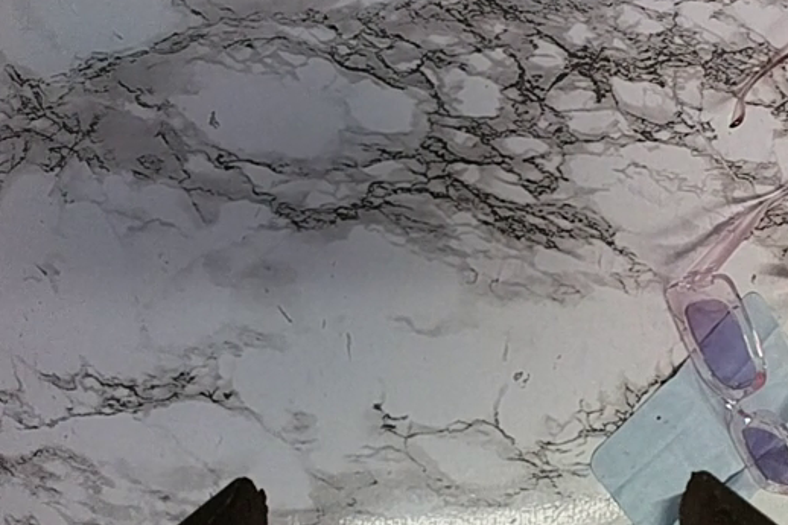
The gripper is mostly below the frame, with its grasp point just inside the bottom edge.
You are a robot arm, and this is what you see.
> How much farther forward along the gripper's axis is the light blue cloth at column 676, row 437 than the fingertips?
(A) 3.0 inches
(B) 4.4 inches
(B) 4.4 inches
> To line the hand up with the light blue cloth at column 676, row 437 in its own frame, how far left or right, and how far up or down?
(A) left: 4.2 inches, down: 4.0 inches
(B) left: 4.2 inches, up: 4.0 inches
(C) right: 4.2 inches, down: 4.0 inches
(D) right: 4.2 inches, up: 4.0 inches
(C) right: 4.2 inches, down: 4.0 inches
